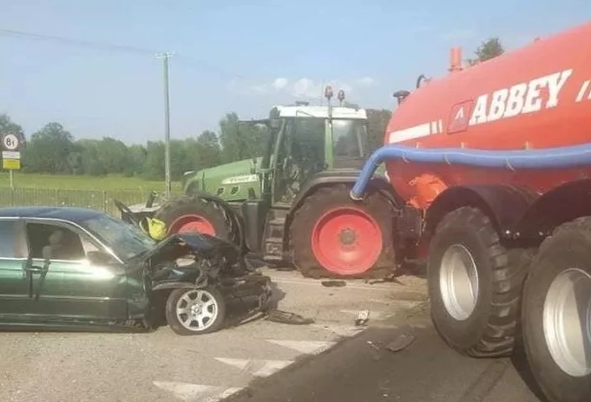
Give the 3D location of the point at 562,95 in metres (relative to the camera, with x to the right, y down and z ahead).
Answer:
(2.03, -0.80, 6.02)

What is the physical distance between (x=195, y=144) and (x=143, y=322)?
3100 cm

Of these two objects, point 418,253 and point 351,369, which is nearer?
point 351,369

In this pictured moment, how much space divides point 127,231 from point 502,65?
4.46 metres

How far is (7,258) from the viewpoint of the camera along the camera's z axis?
802cm

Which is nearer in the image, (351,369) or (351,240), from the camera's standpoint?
(351,369)

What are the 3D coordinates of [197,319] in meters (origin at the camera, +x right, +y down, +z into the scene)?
(-1.00, 1.21, 8.05)

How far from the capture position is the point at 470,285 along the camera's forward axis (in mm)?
7160

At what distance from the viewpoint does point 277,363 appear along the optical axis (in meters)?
6.95

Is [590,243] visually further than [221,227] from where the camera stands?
No

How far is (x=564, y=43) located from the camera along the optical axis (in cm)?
640

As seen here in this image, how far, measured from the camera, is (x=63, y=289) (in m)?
7.82

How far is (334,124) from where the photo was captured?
12.8 metres

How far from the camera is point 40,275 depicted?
7875 mm

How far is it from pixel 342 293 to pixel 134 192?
19.6 metres

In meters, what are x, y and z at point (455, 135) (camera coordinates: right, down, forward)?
(1.59, -0.65, 7.86)

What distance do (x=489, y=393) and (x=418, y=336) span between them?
6.61 ft

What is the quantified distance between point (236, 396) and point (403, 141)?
4.35 meters

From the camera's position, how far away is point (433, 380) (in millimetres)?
6305

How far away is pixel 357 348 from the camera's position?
749cm

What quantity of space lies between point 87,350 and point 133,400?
1.66 metres

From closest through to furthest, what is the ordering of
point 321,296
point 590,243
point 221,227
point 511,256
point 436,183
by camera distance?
point 590,243, point 511,256, point 436,183, point 321,296, point 221,227

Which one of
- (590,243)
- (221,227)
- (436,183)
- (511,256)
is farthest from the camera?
(221,227)
